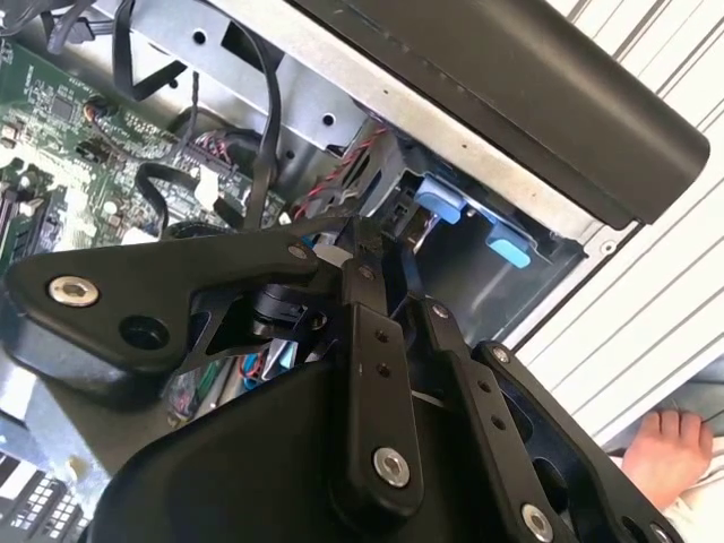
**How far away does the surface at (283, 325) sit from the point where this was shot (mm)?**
~108 millimeters

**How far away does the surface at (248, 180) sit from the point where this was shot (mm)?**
~289 millimeters

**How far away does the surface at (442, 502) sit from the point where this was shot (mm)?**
~70 millimeters

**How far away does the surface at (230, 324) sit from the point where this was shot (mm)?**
~103 millimeters

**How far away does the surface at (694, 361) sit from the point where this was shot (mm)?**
~397 millimeters

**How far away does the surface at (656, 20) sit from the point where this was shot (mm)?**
~266 millimeters

